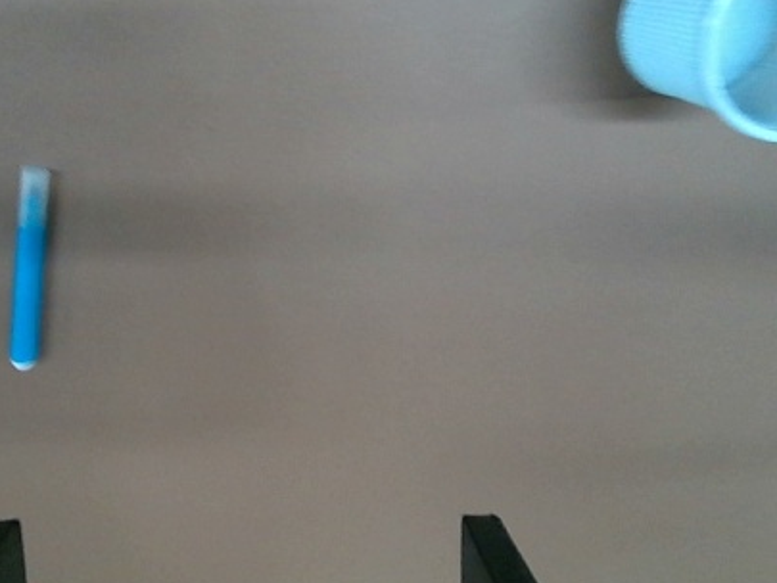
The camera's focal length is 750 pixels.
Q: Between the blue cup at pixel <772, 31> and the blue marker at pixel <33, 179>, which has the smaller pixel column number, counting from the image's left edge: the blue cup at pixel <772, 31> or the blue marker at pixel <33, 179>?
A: The blue marker.
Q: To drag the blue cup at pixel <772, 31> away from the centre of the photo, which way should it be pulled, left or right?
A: Right.
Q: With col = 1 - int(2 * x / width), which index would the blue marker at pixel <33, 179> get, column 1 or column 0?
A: Column 1.
